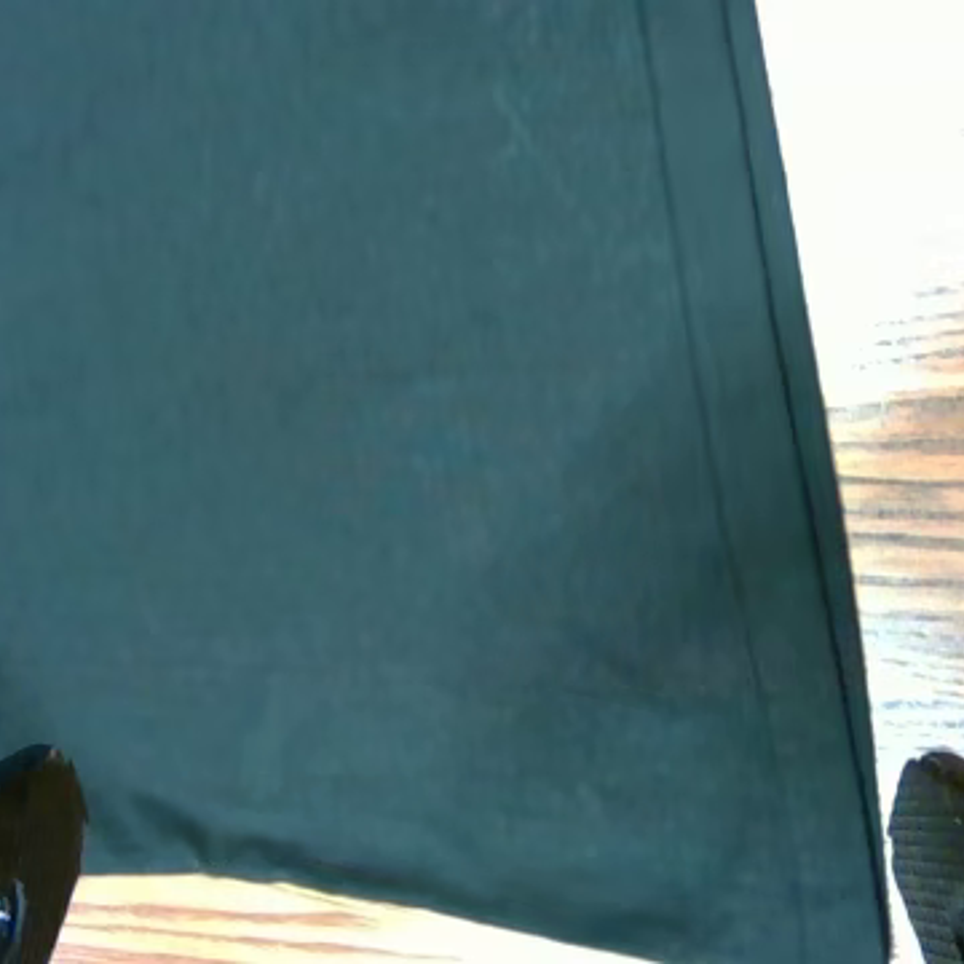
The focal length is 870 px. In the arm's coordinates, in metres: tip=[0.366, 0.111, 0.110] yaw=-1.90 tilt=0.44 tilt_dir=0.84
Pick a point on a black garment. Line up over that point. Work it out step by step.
Black garment: at (234, 427)
Where the gripper would land: (693, 508)
Offset right in the image ≈ -0.132 m
Offset up in the image ≈ 0.007 m
Image right, in the arm's axes = (cos(yaw), sin(yaw)) = (cos(-1.90), sin(-1.90)) = (-0.323, -0.946)
Image up, in the arm's axes = (-sin(yaw), cos(yaw)) = (0.946, -0.323)
Move = offset right × image right + offset up × image up = -0.132 × (-0.323, -0.946) + 0.007 × (0.946, -0.323) = (0.049, 0.123) m
Target = tip + move = (0.366, 0.111) + (0.049, 0.123) = (0.415, 0.234) m
Distance to move = √(0.049² + 0.123²) = 0.132 m
Lined up before moving (within 0.02 m)? 0.132 ≥ 0.02, so no
